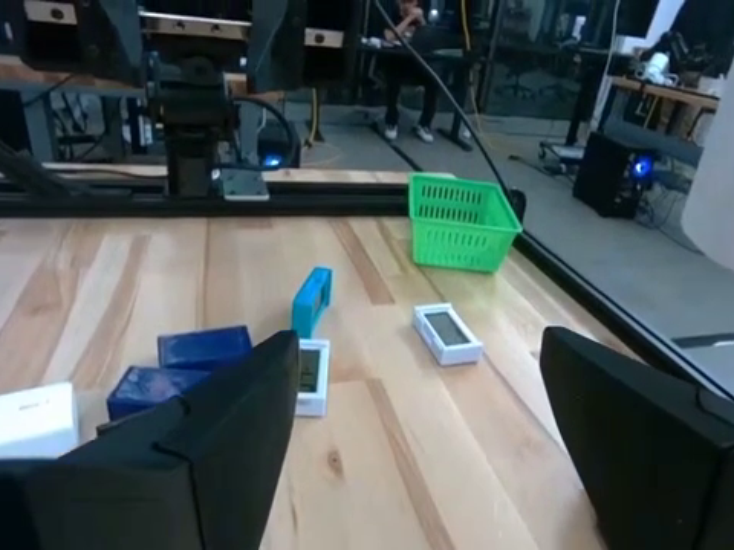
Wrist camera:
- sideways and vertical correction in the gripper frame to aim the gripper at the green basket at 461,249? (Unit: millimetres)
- 67 mm to the right, then 102 mm down
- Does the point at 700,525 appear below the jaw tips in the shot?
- yes
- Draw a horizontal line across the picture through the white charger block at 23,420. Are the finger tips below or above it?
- above
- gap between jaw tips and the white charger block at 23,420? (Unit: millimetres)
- roughly 253 mm
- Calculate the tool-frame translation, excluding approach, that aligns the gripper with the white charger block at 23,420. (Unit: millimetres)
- 198 mm to the left, then 106 mm down
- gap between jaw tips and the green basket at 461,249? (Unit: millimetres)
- roughly 411 mm
